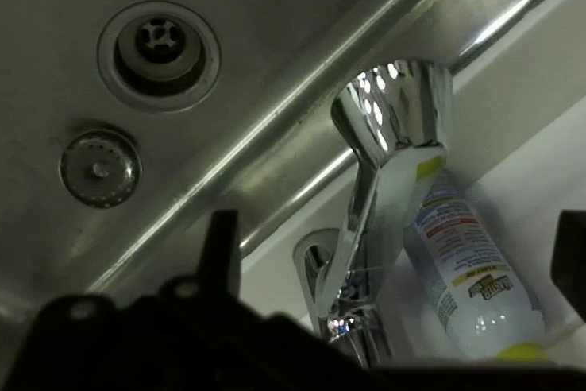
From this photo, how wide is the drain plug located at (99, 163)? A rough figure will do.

76 millimetres.

